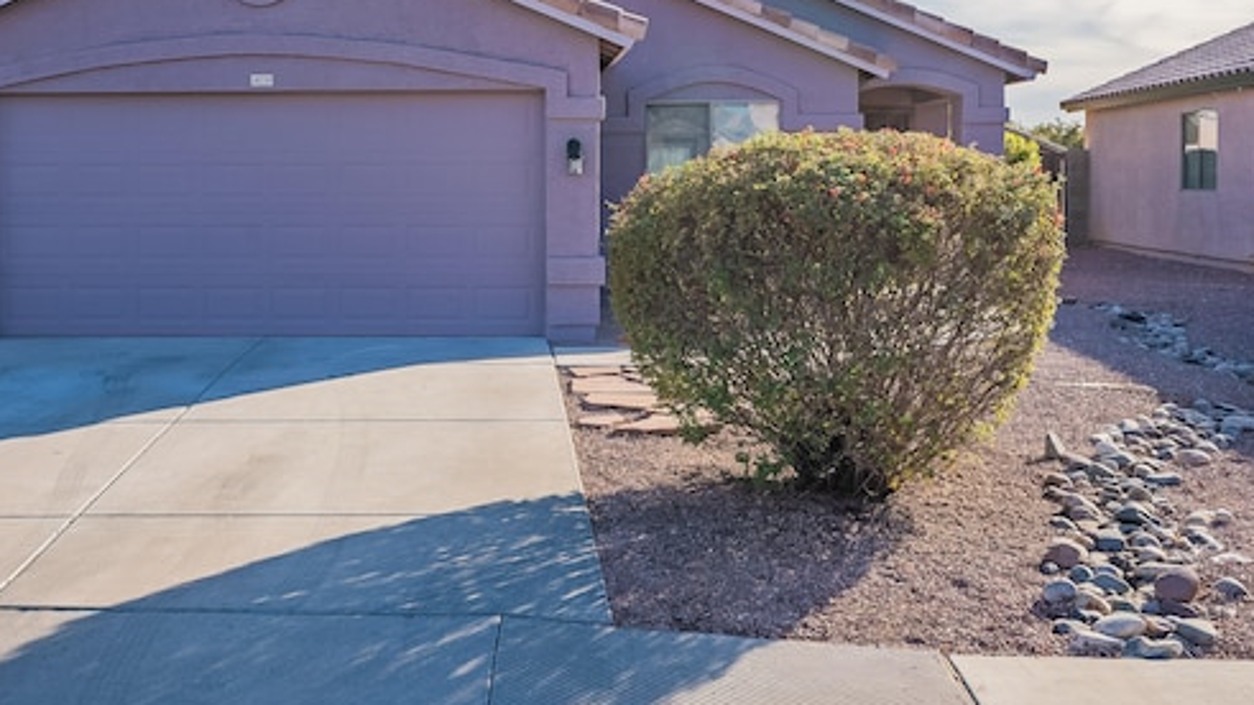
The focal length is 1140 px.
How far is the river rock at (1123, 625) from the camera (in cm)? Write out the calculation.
Endpoints: (1092, 626), (1147, 626)
Actual size ≈ 20.2 cm
Apparent size = 1147 - 1092 = 55 px
Distance = focal length · actual size / apparent size = 1140 · 20.2 / 55 = 418.7 cm
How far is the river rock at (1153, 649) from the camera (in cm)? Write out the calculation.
Endpoints: (1126, 649), (1187, 650)
Actual size ≈ 21.6 cm
Apparent size = √((1187 - 1126)² + (650 - 649)²) = 61 px
Distance = focal length · actual size / apparent size = 1140 · 21.6 / 61 = 403.7 cm
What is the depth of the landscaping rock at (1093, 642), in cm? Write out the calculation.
Endpoints: (1069, 641), (1125, 645)
Actual size ≈ 20.1 cm
Apparent size = √((1125 - 1069)² + (645 - 641)²) = 56 px
Distance = focal length · actual size / apparent size = 1140 · 20.1 / 56 = 409.2 cm
